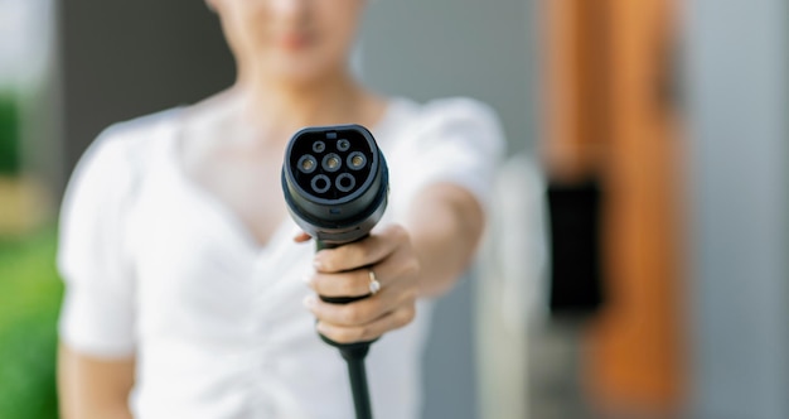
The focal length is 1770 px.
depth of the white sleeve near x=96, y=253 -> Approx. 1.7 metres.
